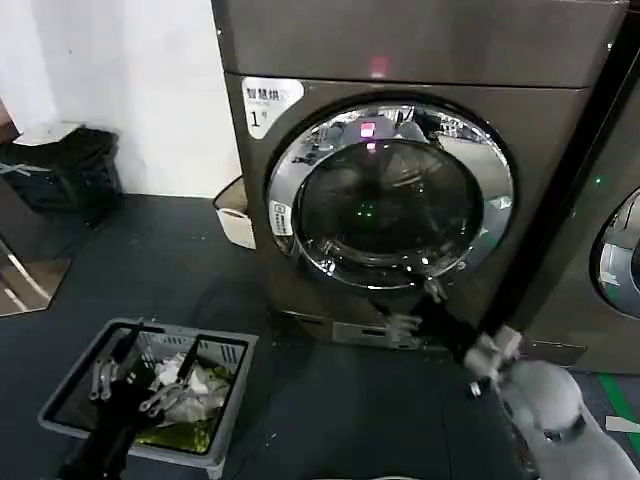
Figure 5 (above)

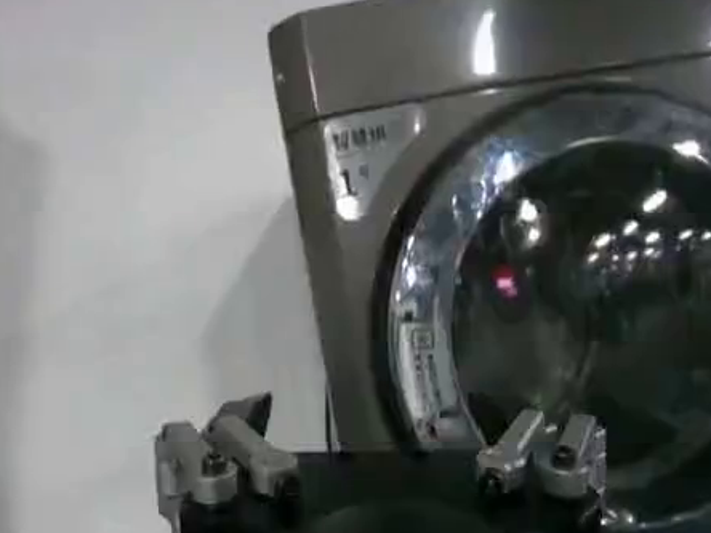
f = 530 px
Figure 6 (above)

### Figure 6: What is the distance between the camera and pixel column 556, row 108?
The range from the camera to pixel column 556, row 108 is 24.9 inches.

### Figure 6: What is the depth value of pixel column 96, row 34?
Judging by eye, pixel column 96, row 34 is 55.5 inches from the camera.

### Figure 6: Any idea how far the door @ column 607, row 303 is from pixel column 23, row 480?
Straight-line distance, the door @ column 607, row 303 to pixel column 23, row 480: 53.8 inches.

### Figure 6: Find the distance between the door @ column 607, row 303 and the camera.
The estimated depth of the door @ column 607, row 303 from the camera is 27.4 inches.

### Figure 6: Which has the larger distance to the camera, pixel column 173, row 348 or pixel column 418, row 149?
Measured from the camera, the farther of pixel column 173, row 348 and pixel column 418, row 149 is pixel column 173, row 348.

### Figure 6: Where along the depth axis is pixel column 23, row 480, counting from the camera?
The range from the camera to pixel column 23, row 480 is 49.8 inches.

